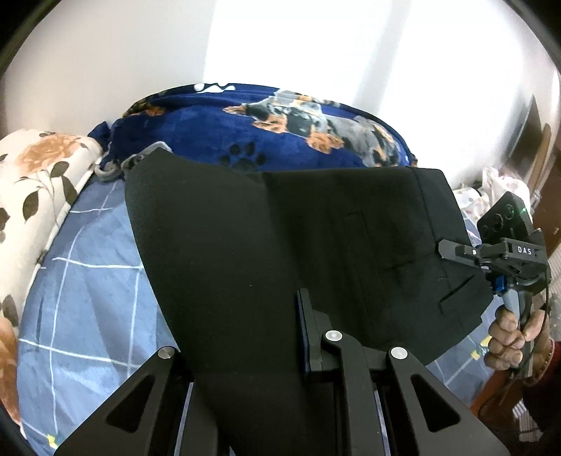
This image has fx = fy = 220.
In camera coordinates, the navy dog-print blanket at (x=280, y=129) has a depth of 35.8 cm.
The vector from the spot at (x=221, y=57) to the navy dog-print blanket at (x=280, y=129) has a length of 24.1 cm.
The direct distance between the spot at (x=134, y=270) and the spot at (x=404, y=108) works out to 80.3 cm.
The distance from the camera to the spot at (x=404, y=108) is 52.3 cm.
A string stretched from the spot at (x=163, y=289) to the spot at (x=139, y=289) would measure 16.5 cm.
